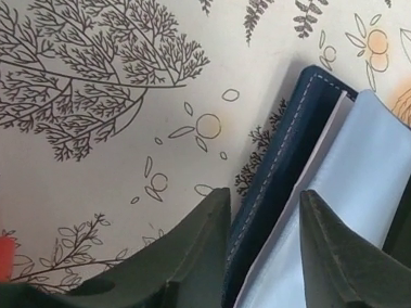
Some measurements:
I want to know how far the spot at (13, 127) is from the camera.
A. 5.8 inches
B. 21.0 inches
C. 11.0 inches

A

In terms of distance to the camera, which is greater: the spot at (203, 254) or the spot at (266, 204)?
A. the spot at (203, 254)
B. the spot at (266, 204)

B

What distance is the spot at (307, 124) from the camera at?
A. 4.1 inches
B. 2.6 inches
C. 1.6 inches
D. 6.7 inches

D

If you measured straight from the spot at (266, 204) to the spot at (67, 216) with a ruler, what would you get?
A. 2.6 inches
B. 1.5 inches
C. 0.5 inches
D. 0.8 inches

A

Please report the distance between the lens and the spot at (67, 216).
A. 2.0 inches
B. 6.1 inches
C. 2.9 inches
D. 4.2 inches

B

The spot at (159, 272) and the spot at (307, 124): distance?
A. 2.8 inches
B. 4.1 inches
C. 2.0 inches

B

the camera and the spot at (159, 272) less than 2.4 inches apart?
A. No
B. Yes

A

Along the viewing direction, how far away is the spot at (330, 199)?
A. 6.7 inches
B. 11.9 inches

A

